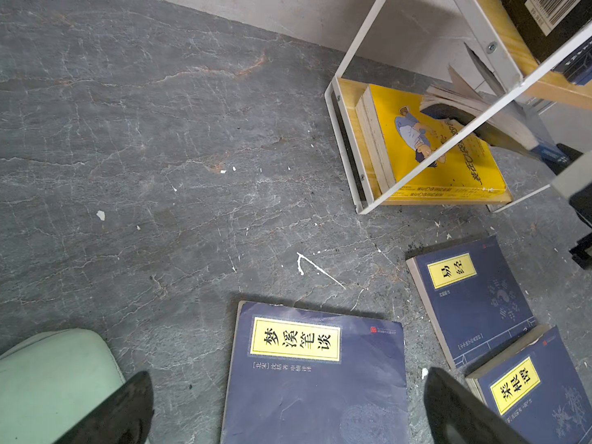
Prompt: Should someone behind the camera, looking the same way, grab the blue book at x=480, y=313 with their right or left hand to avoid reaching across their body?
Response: right

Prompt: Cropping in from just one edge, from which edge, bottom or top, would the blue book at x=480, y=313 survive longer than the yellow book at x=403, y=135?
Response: top

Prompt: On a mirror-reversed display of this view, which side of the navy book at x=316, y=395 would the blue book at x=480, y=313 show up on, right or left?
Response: left

